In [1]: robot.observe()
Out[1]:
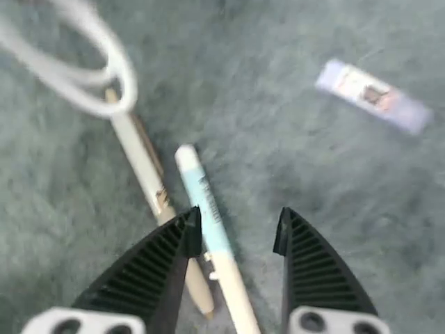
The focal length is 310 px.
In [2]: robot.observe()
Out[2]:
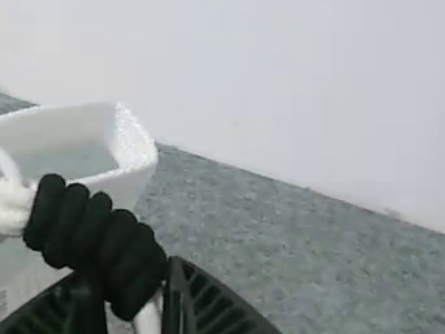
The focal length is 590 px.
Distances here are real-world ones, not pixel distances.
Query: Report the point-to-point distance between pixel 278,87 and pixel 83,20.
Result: Approx. 183 mm.
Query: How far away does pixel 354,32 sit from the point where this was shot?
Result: Approx. 447 mm.
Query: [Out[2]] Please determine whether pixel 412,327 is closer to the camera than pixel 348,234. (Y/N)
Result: Y.
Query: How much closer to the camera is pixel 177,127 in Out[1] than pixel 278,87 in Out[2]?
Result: 301 mm.
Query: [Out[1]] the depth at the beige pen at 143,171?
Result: Approx. 181 mm.
